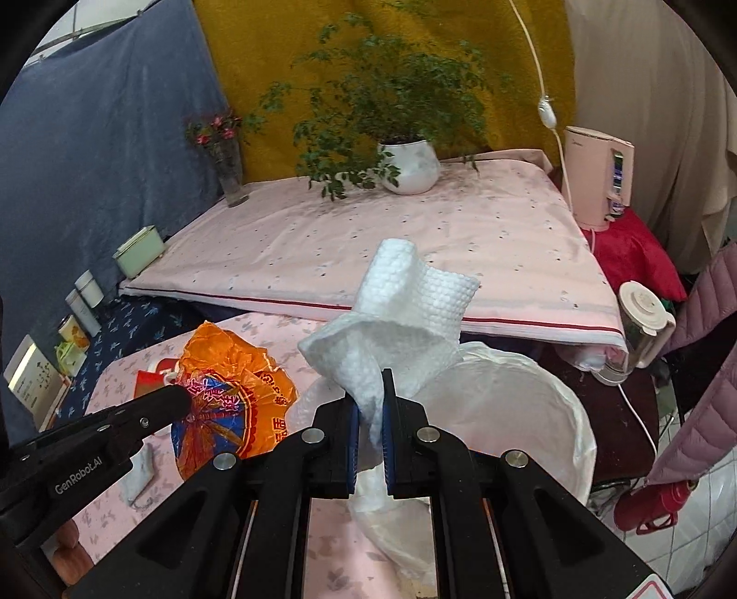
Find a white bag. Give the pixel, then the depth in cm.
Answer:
[502,406], 34.0 cm

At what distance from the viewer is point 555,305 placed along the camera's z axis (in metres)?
0.314

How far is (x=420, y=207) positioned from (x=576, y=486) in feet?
1.940

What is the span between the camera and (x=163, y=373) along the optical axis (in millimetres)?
367

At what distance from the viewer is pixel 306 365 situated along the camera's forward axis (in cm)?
38.2

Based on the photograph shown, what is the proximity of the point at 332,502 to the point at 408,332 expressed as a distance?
221mm

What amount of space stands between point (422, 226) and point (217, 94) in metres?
1.002

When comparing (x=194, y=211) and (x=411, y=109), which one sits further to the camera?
(x=194, y=211)

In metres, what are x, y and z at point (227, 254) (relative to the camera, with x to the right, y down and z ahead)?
(-0.364, -0.142, 0.655)

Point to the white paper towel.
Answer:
[392,327]

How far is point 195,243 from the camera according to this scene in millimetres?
808

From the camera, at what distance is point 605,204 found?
18.68 inches

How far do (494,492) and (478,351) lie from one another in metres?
0.265

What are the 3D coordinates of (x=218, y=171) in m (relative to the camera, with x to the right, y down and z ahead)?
(-0.620, -0.567, 0.948)

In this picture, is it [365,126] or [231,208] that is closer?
[365,126]

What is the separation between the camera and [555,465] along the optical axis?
0.246 meters

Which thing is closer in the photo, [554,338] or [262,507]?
[262,507]

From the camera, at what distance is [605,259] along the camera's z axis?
491mm

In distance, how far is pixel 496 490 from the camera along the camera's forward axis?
0.208 ft
